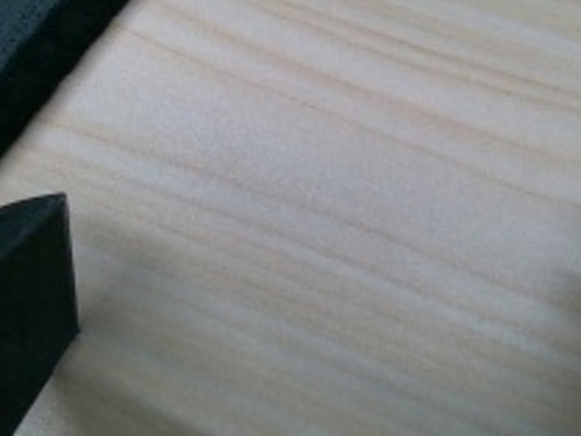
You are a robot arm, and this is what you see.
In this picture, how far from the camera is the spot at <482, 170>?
About 11.2 cm
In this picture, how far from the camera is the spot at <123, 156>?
About 11.3 cm
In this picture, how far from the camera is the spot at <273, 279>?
About 10.4 cm
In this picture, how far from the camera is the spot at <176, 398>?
About 9.6 cm
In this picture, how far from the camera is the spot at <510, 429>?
About 9.4 cm
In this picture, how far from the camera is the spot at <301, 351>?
About 9.9 cm
